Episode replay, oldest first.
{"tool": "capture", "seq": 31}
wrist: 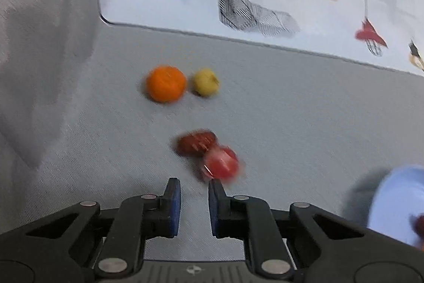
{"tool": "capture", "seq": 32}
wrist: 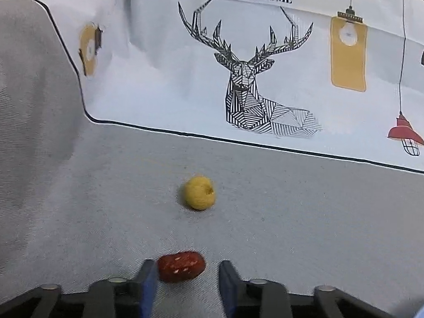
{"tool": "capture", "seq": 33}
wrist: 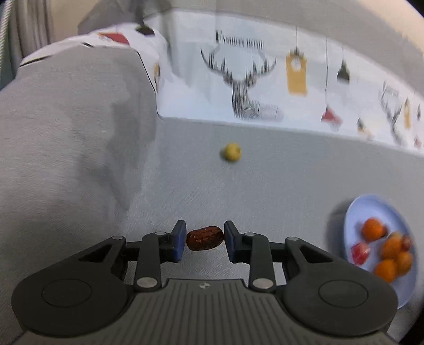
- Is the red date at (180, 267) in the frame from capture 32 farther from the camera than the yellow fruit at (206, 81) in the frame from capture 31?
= no
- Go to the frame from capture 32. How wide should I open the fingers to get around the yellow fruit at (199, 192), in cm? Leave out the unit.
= 2.9
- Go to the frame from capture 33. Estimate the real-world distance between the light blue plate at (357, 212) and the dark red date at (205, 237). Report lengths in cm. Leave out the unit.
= 26.3
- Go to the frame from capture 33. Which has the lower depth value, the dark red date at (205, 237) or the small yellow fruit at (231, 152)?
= dark red date
